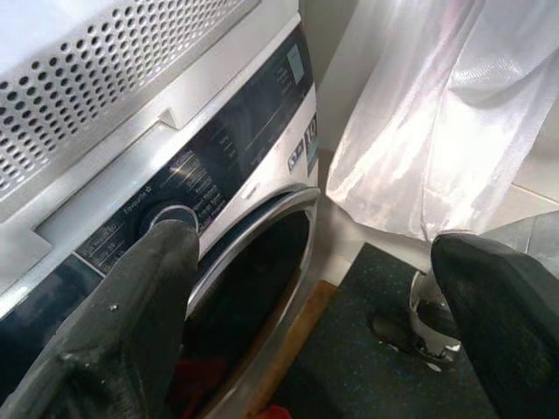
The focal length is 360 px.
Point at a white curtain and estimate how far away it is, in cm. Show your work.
Location: (437, 114)
Endpoints: (373, 69), (530, 147)
Span in pixels = √((530 - 373)² + (147 - 69)²) = 175 px
Actual span ≈ 20.1 cm
Depth = focal length · actual span / span in pixels = 360 · 20.1 / 175 = 41.3 cm
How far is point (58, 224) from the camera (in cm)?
23.0
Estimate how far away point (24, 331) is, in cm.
23.2
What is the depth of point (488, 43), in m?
0.35
